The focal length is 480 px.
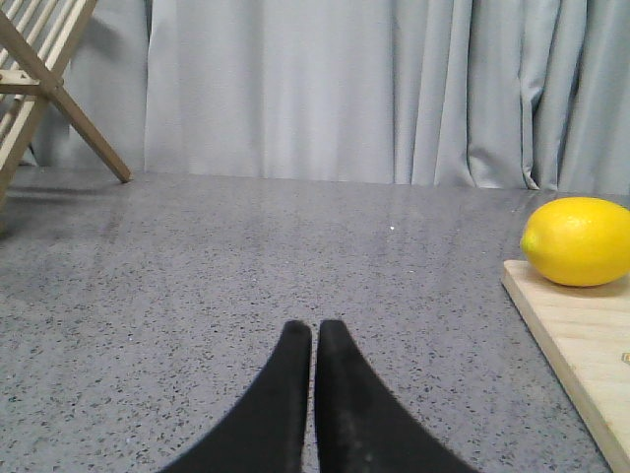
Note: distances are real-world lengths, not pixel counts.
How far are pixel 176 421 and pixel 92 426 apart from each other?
1.58 inches

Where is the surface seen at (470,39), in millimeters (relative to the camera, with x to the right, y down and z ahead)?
(206, -236, 654)

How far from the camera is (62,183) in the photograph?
0.664m

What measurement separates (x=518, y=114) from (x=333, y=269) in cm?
39.9

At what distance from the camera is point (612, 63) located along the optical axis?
651 millimetres

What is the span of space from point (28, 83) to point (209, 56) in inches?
9.47

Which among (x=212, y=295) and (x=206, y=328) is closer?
(x=206, y=328)

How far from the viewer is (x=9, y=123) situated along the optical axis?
53.1 cm

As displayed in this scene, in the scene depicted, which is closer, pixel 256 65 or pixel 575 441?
pixel 575 441

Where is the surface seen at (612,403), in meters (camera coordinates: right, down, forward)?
(0.144, 0.091, 0.238)

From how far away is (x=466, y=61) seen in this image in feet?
2.150

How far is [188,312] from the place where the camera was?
344 millimetres

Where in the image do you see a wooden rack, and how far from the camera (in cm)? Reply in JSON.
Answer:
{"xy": [39, 89], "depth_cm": 51.6}

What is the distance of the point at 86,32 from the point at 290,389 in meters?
0.725

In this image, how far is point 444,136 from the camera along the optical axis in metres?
0.687

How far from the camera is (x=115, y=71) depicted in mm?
691

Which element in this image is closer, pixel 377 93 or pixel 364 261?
pixel 364 261

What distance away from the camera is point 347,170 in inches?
28.45
